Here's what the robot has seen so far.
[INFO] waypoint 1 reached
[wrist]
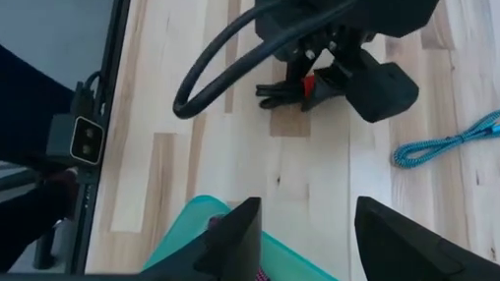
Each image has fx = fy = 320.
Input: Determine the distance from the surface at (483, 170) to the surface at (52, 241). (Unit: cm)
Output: 135.5 centimeters.
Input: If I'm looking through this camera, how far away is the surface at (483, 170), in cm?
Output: 32.3 centimeters.
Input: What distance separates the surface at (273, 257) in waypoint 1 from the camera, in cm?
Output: 32.2 centimeters.
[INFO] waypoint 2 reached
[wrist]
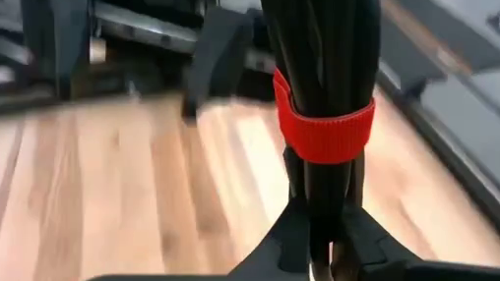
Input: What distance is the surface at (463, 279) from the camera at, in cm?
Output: 3.2 centimeters.
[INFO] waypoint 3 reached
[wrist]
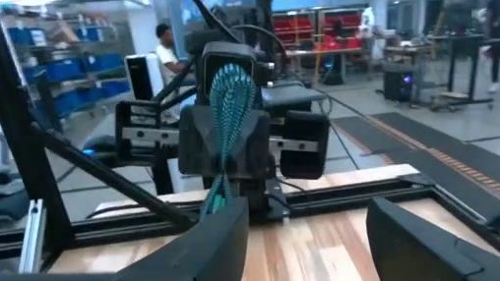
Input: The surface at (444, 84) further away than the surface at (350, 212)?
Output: Yep.
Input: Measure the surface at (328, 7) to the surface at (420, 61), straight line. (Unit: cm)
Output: 164.2 centimeters.
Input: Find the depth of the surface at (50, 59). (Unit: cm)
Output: 454.1 centimeters.
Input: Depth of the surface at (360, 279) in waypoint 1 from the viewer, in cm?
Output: 30.8 centimeters.
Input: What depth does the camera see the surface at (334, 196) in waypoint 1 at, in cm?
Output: 33.3 centimeters.
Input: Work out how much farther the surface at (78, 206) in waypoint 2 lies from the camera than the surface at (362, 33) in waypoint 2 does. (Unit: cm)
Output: 34.7 centimeters.
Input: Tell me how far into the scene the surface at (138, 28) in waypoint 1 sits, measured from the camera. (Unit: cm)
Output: 42.0 centimeters.
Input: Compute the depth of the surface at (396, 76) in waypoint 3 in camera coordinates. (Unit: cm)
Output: 479.8 centimeters.
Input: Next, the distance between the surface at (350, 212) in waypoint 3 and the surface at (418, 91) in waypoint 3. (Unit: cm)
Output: 475.0 centimeters.
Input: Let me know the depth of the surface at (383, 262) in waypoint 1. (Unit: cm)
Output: 7.8 centimeters.
